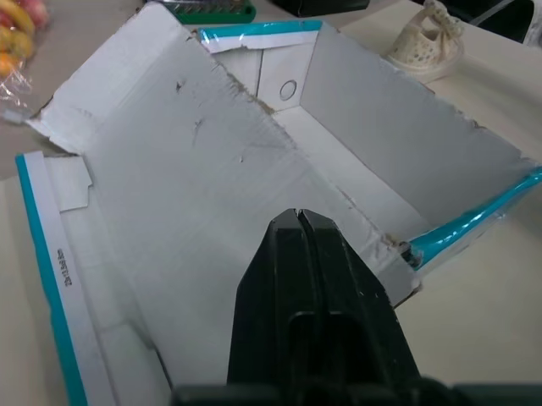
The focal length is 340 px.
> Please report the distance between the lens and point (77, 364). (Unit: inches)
6.5in
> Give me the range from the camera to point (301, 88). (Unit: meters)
0.344m
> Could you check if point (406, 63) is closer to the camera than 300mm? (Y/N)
N
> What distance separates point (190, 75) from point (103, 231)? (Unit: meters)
0.118m
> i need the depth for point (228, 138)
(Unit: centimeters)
18.5cm
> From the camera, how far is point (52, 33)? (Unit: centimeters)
39.1cm
